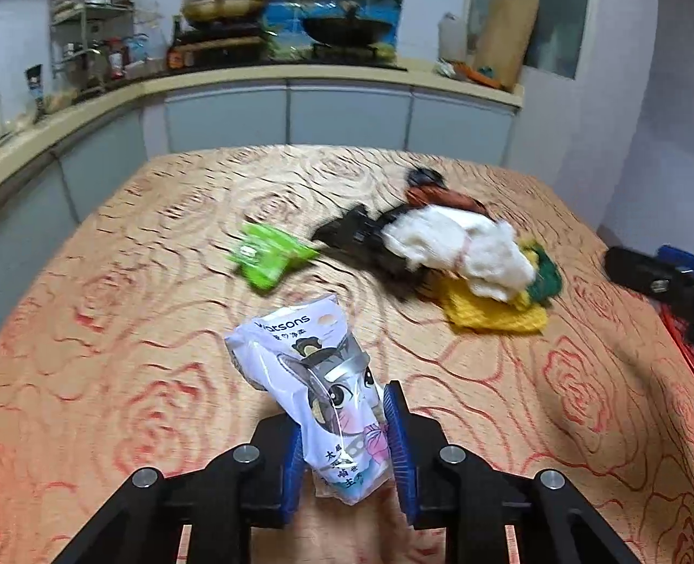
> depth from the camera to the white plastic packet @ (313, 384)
9.6 cm.
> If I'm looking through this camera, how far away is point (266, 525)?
5.7 cm.
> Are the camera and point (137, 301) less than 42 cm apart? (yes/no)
Yes.
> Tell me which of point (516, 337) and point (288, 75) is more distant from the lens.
Point (288, 75).
